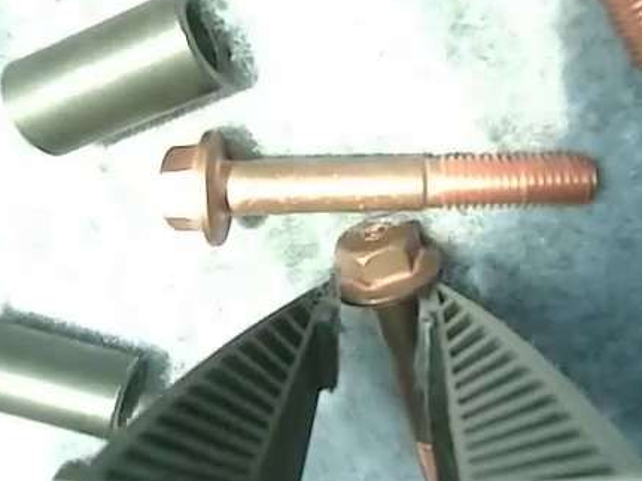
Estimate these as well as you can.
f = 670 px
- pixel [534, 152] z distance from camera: 11.6 cm
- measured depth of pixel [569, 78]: 11.1 cm
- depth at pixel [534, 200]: 11.4 cm
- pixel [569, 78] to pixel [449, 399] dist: 5.7 cm
